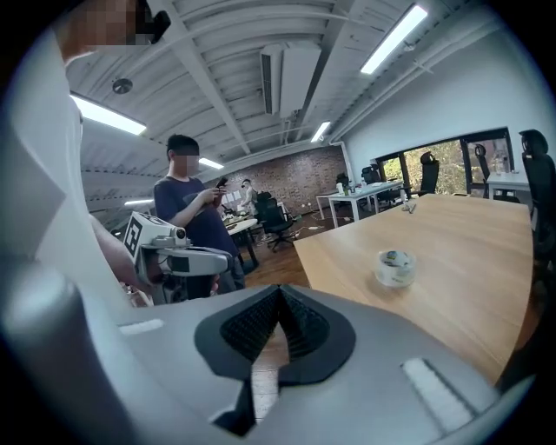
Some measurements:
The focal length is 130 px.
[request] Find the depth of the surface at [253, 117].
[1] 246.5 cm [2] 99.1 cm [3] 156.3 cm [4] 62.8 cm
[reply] 1
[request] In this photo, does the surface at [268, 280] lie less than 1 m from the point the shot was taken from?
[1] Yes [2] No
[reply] 2
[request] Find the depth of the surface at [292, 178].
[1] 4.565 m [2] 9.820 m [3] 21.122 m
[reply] 1
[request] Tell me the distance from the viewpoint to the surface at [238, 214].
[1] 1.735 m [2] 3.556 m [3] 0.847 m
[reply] 2
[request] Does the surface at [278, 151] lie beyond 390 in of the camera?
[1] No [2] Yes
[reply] 1
